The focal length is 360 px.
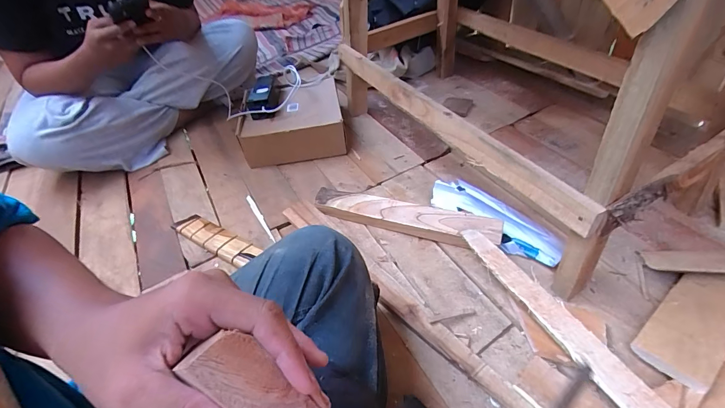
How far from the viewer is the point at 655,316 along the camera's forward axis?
52.5 cm

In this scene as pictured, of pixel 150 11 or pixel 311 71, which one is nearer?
pixel 150 11

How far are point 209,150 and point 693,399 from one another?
3.746 ft

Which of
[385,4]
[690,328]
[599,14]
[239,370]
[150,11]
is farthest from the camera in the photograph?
[385,4]

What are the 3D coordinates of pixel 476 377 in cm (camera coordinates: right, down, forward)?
(16.0, 24.4, 49.9)

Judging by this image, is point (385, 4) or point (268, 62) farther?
point (268, 62)

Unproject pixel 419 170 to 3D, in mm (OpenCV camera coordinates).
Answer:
(138, -82, 864)

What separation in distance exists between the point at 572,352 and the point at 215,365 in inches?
18.80

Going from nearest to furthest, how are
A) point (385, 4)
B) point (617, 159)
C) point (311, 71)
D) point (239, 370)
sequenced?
point (239, 370) < point (617, 159) < point (385, 4) < point (311, 71)

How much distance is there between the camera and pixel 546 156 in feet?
2.74

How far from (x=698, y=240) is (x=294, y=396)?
2.590ft

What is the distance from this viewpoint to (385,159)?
89.5 centimetres

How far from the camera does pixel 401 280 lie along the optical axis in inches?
25.10

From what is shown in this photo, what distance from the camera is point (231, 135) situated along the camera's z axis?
3.497 feet

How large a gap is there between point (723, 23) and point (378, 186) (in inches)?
29.83

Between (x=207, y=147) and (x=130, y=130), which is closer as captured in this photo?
(x=130, y=130)

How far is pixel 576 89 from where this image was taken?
992mm

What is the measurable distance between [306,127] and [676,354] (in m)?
0.78

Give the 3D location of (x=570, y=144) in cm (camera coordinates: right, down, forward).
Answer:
(49.5, -14.1, 84.8)

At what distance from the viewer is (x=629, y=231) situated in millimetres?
653

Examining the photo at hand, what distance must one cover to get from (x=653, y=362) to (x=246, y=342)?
0.57 meters

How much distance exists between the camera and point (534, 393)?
1.530 feet

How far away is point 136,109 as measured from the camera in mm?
962
